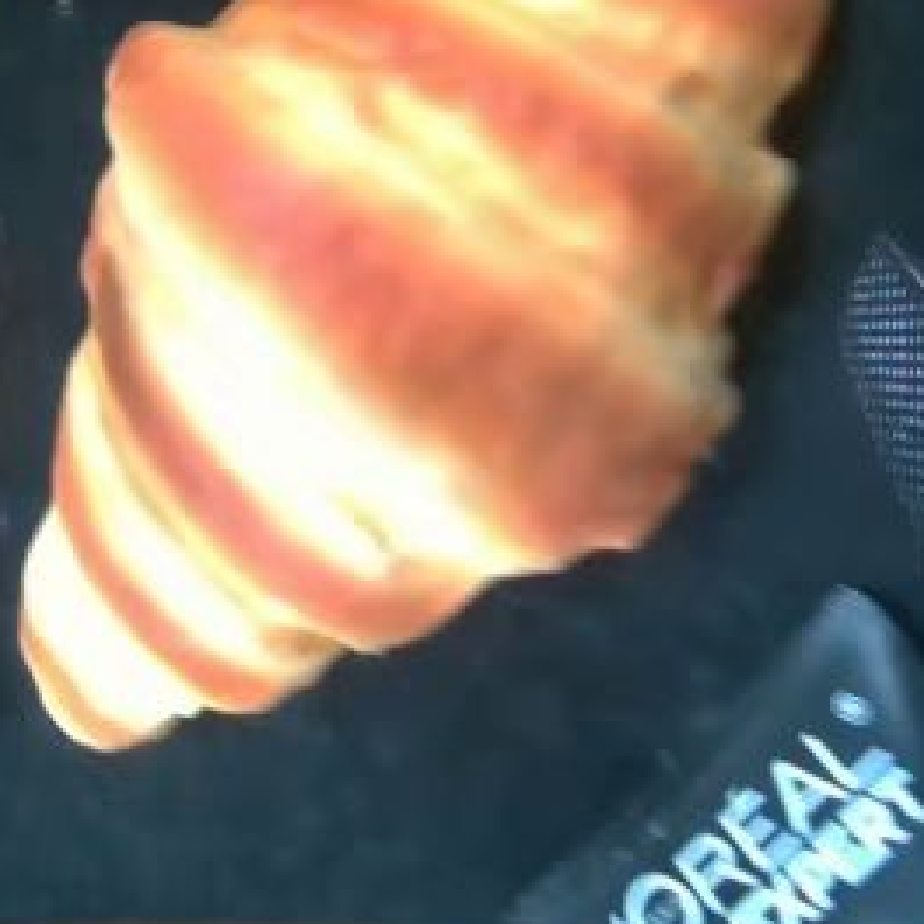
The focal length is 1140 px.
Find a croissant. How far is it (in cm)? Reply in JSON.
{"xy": [425, 243], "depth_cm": 11.2}
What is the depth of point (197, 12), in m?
0.162
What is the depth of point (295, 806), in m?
0.184
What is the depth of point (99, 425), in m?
0.136
